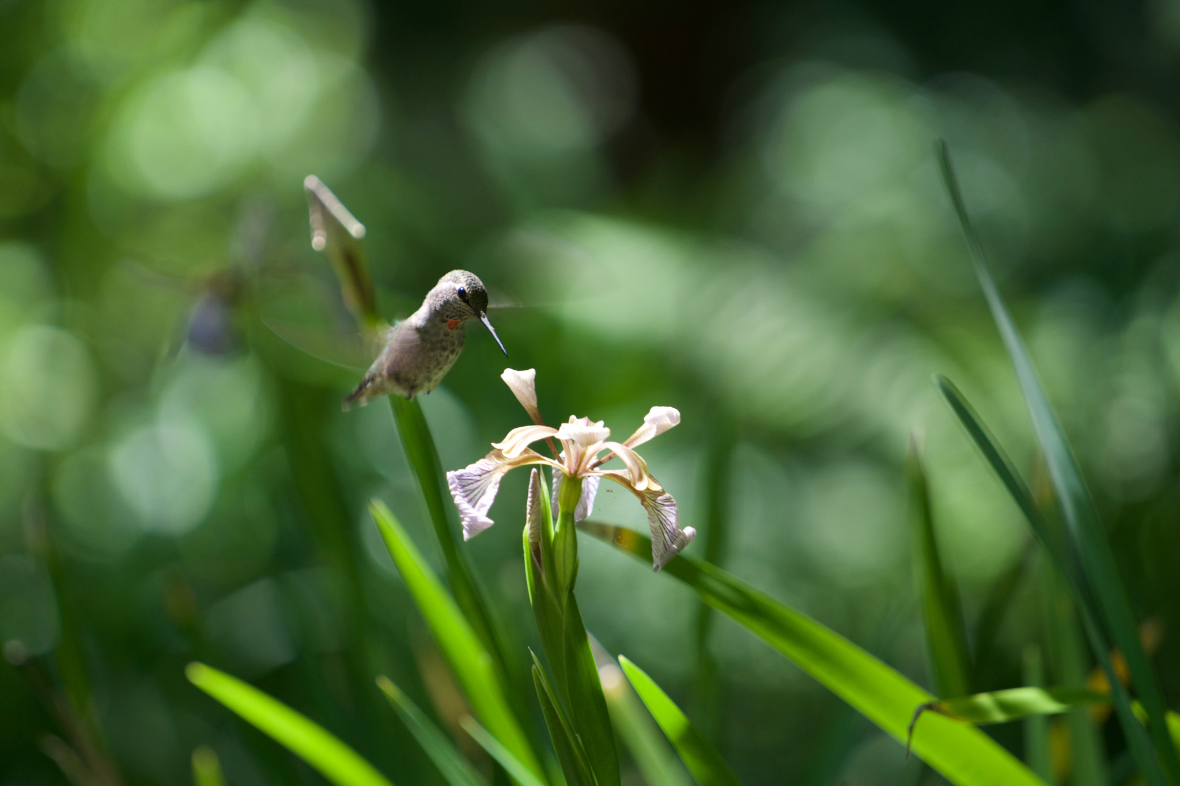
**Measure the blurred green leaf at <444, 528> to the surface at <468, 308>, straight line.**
7.7 centimeters

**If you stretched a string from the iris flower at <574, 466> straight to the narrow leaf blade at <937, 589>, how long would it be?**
17.2 centimeters

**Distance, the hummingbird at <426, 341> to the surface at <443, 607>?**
10.0 centimeters

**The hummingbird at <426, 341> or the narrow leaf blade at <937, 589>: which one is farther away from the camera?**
the narrow leaf blade

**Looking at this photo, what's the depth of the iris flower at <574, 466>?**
27.3 centimeters

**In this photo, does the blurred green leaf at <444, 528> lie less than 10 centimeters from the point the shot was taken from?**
no

